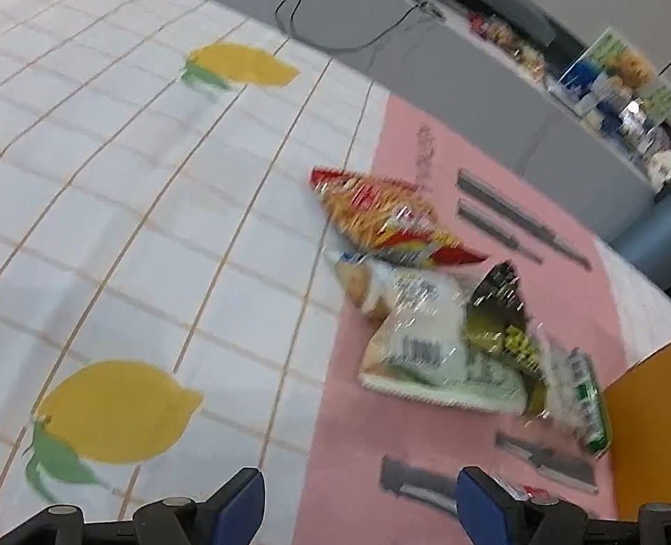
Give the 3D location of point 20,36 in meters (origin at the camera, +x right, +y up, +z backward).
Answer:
(-0.238, 0.190, -0.318)

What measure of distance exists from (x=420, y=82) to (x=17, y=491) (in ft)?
4.88

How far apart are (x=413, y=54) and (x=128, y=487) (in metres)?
1.44

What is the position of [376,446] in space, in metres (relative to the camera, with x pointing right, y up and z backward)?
(0.020, -0.084, -0.244)

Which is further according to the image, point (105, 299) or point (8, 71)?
point (8, 71)

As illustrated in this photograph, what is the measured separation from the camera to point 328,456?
0.749ft

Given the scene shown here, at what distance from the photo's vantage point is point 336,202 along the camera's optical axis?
1.057 ft

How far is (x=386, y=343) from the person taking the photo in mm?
246

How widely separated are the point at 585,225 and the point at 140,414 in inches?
67.32

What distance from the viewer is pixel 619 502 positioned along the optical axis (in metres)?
0.30

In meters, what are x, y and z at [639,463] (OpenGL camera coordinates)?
(0.212, -0.126, -0.302)

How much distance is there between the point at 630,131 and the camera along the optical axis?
1498 mm

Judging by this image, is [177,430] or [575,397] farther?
[575,397]

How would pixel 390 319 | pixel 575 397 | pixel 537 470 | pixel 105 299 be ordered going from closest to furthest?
pixel 105 299, pixel 390 319, pixel 537 470, pixel 575 397

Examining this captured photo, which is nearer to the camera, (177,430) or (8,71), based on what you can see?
(177,430)

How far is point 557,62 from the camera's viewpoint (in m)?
1.60

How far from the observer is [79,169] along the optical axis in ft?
0.87

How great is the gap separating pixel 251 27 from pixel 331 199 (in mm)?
266

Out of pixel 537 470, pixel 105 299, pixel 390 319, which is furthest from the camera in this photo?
pixel 537 470

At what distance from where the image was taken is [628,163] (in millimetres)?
1459

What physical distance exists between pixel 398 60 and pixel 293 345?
134.6 centimetres

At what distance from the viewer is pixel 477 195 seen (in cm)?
46.5

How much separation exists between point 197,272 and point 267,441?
9.4 cm
